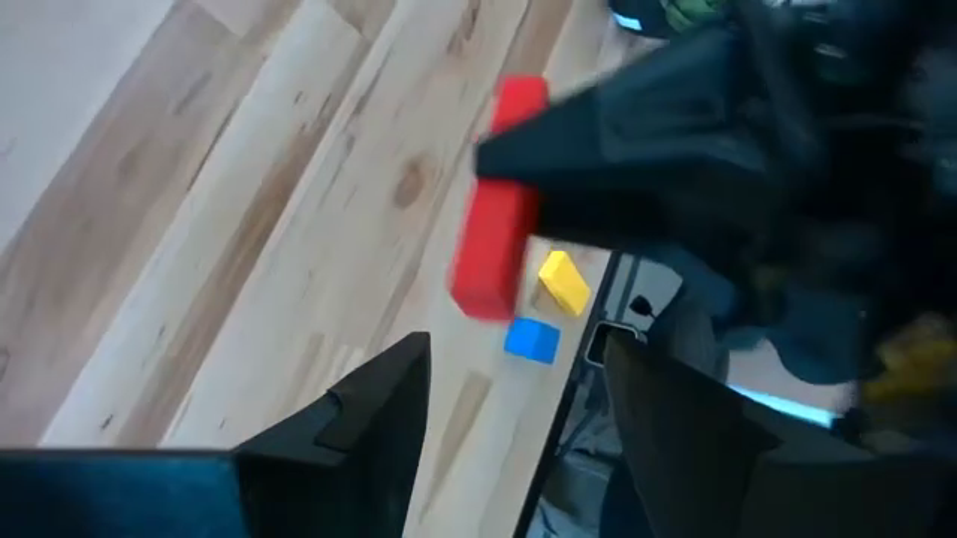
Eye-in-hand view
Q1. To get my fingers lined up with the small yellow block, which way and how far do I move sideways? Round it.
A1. Right by 0.06 metres

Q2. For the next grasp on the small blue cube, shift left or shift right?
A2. Right

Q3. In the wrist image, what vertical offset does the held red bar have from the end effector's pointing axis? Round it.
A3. Up by 0.02 metres

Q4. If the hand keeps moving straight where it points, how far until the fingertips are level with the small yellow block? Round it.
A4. 0.31 metres

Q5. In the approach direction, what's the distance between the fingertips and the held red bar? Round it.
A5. 0.04 metres

